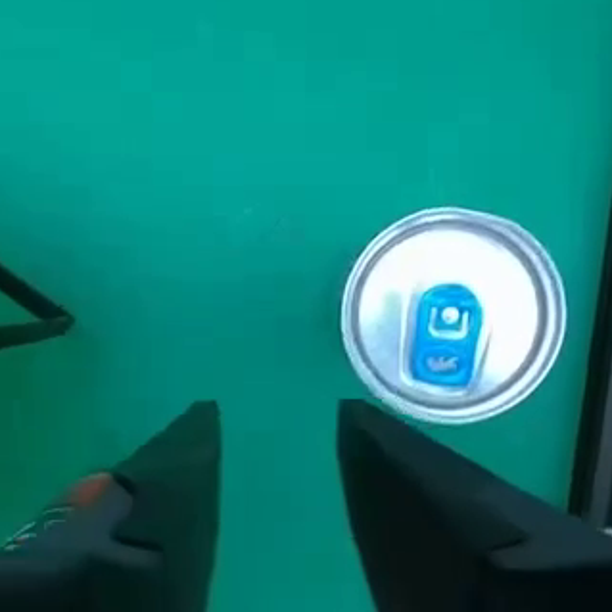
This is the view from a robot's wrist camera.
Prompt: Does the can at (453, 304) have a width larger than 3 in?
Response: No

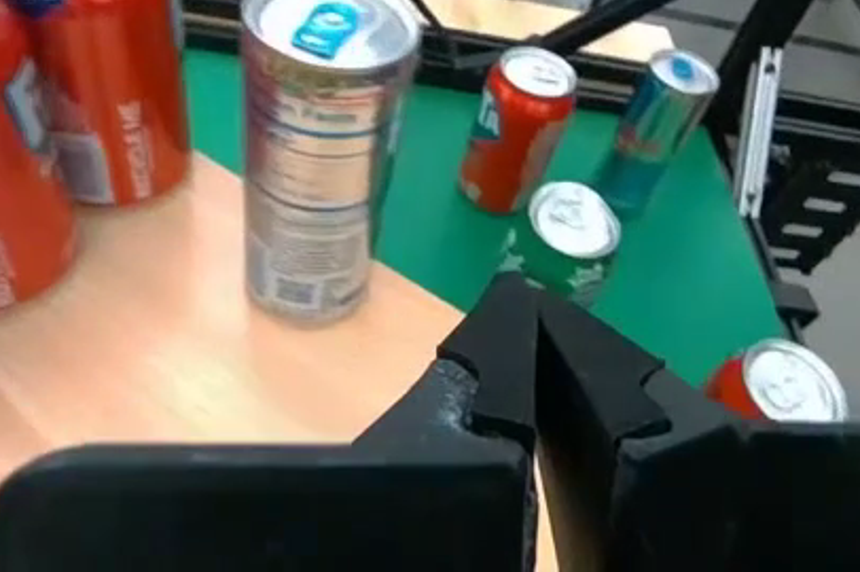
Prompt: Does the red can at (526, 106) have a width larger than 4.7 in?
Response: No

